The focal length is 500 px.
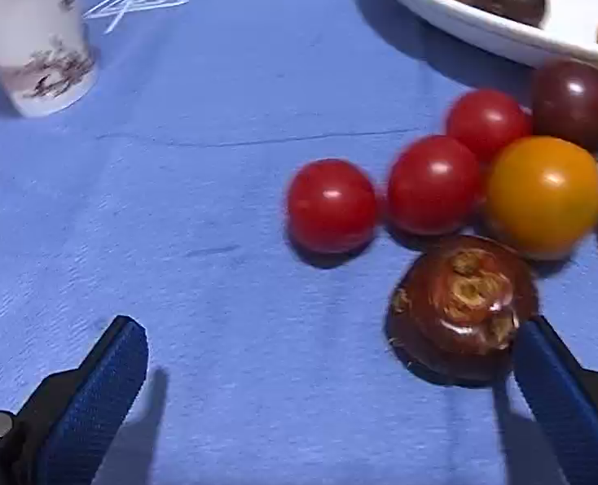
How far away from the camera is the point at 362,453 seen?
0.403ft

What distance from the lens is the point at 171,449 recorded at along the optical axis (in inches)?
5.06

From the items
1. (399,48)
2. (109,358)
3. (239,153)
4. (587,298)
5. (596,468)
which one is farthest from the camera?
(399,48)

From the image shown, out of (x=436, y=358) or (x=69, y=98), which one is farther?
(x=69, y=98)

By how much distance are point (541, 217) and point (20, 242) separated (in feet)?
0.615

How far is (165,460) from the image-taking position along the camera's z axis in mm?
127

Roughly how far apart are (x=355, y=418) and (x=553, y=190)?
83 millimetres

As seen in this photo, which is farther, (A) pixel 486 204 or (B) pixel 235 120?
(B) pixel 235 120

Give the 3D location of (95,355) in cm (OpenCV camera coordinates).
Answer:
(-4.2, 2.4, 9.7)

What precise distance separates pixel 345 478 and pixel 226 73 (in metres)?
0.192

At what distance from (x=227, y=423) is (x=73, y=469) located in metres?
0.059

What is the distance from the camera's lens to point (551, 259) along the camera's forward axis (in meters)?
0.138

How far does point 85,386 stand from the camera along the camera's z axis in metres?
0.087

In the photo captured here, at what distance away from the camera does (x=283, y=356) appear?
0.471 ft

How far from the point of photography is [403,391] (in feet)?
0.434

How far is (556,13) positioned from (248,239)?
214 millimetres

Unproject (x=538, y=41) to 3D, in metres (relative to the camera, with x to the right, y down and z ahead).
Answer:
(0.092, -0.076, 0.165)

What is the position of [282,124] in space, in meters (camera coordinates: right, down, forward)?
(-0.007, -0.049, 0.205)

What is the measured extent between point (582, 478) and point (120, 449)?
117 mm

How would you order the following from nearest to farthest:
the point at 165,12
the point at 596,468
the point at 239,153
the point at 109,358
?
the point at 596,468 < the point at 109,358 < the point at 239,153 < the point at 165,12

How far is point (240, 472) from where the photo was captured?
0.123 metres

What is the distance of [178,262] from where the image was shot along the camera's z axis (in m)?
0.168

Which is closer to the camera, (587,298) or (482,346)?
(482,346)
